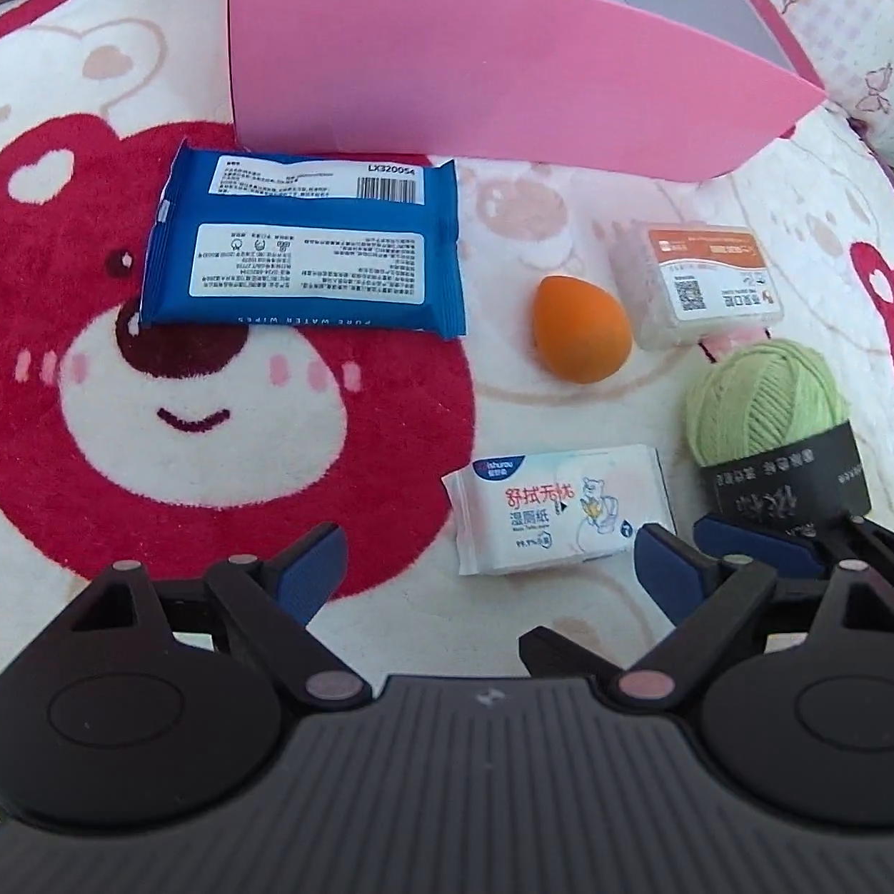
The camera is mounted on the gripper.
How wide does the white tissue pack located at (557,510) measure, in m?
0.042
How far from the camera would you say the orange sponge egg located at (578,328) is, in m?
0.212
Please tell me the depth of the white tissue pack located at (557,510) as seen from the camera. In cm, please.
19.4
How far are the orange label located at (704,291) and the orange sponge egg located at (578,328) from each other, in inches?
3.0
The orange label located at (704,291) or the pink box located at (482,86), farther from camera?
orange label
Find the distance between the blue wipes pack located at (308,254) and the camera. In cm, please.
18.6
